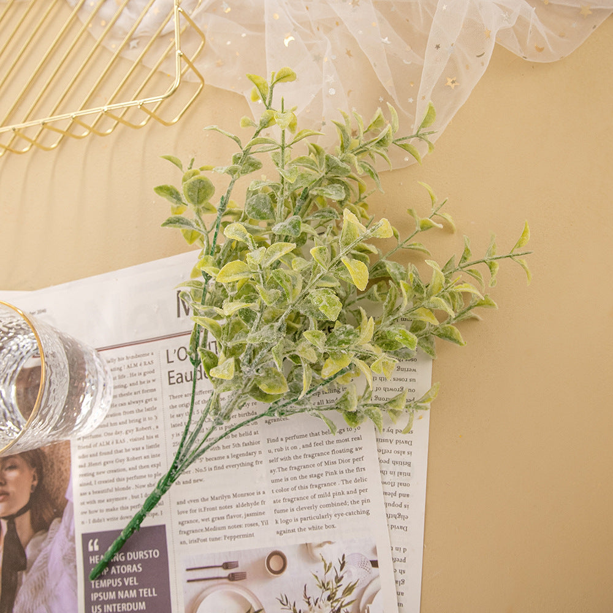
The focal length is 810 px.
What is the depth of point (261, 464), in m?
0.536
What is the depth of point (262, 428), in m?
0.538
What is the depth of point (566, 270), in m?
0.517
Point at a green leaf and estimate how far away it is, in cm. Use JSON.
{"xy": [322, 304], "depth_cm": 38.6}
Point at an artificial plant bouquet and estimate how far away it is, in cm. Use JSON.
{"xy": [307, 281], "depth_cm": 42.8}
